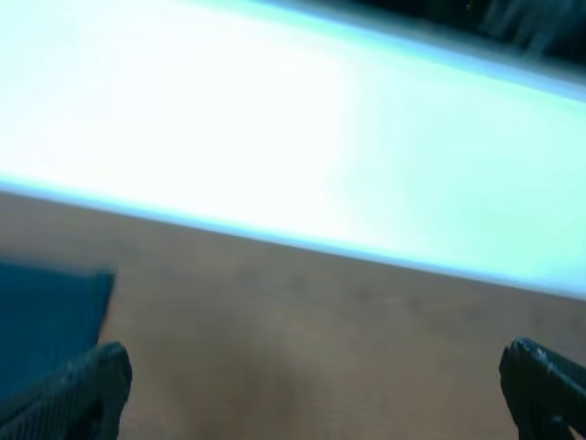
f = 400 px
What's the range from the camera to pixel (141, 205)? The depth is 718 mm.
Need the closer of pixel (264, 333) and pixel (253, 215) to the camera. Pixel (264, 333) is nearer.
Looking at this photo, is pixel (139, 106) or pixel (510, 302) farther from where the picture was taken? Pixel (510, 302), by depth.
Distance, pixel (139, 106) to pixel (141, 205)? That's roughly 187 mm.
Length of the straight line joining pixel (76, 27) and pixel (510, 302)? I'd say 831 mm.
